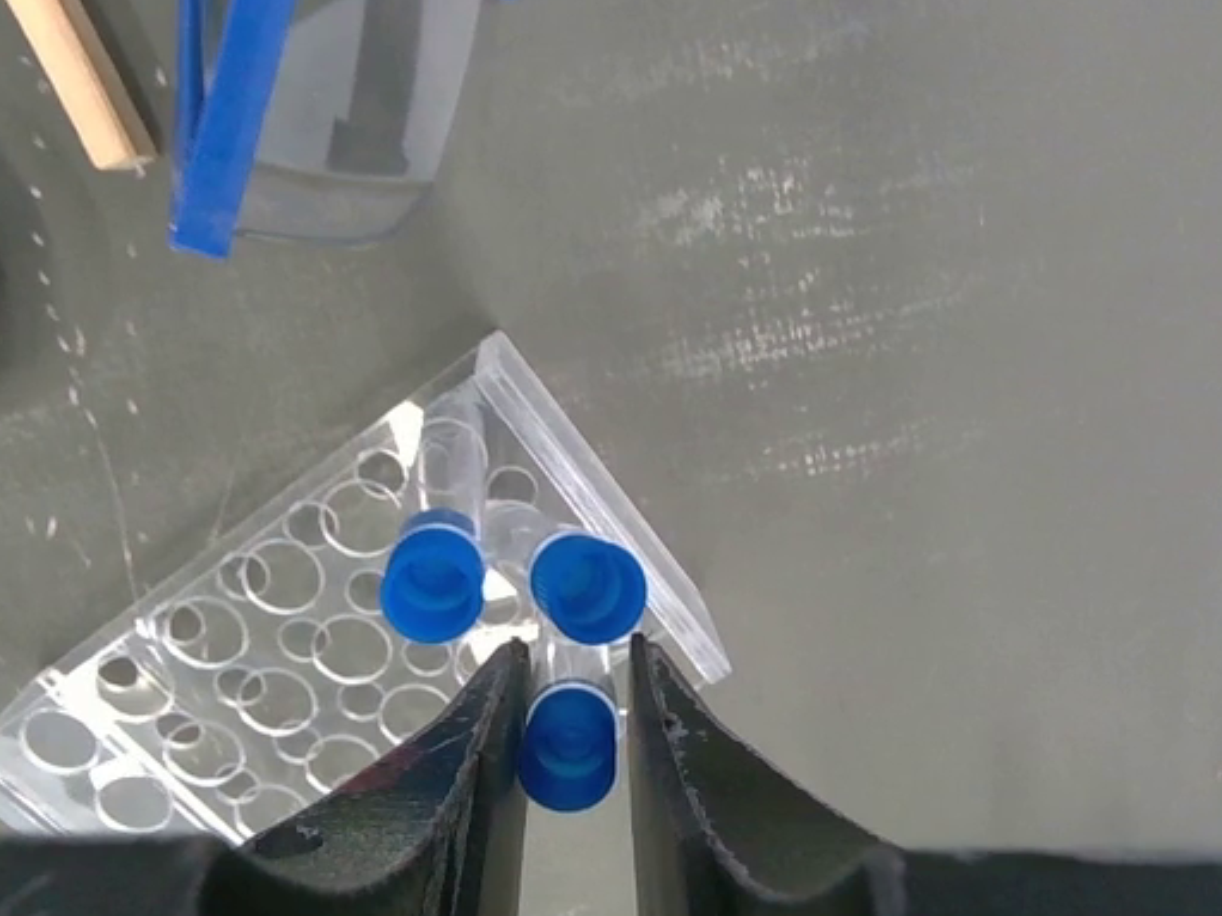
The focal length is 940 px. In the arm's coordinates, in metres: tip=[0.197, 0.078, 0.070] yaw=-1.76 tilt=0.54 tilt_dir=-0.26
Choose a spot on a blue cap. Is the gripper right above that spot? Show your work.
Blue cap: at (587, 579)
Where the gripper would land: (581, 665)
Offset right in the image ≈ -0.001 m
Offset up in the image ≈ 0.024 m
Image right, in the arm's axes = (cos(yaw), sin(yaw)) = (cos(-1.76), sin(-1.76)) = (-0.188, -0.982)
Image up, in the arm's axes = (-sin(yaw), cos(yaw)) = (0.982, -0.188)
Move = offset right · image right + offset up · image up = -0.001 · (-0.188, -0.982) + 0.024 · (0.982, -0.188) = (0.024, -0.004) m
Target = tip + move = (0.197, 0.078) + (0.024, -0.004) = (0.221, 0.074) m
Length of the move = √(0.024² + (-0.004)²) = 0.024 m
Lined up (within 0.02 m)? 0.024 ≥ 0.02, so no
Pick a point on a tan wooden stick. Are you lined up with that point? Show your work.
Tan wooden stick: at (44, 3)
Where the gripper would land: (581, 665)
Offset right in the image ≈ -0.087 m
Offset up in the image ≈ 0.099 m
Image right, in the arm's axes = (cos(yaw), sin(yaw)) = (cos(-1.76), sin(-1.76)) = (-0.188, -0.982)
Image up, in the arm's axes = (-sin(yaw), cos(yaw)) = (0.982, -0.188)
Move = offset right · image right + offset up · image up = -0.087 · (-0.188, -0.982) + 0.099 · (0.982, -0.188) = (0.114, 0.067) m
Target = tip + move = (0.197, 0.078) + (0.114, 0.067) = (0.311, 0.145) m
Length of the move = √(0.114² + 0.067²) = 0.132 m
Lined up (within 0.02 m)? 0.132 ≥ 0.02, so no
